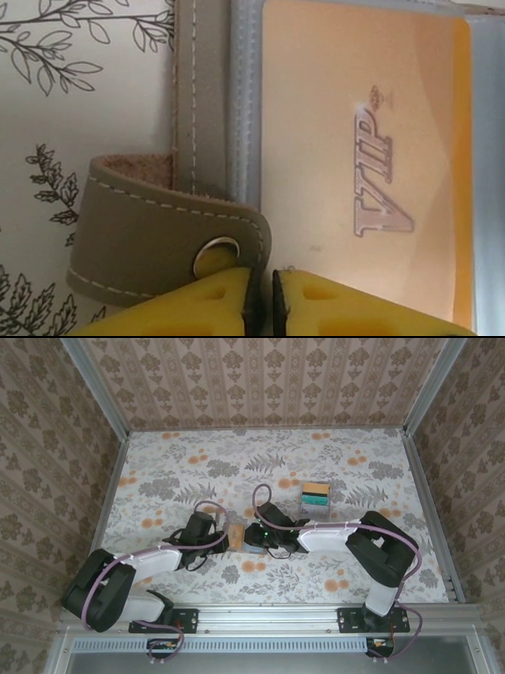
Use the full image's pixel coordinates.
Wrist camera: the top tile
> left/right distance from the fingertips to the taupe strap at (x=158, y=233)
left 1.9 cm
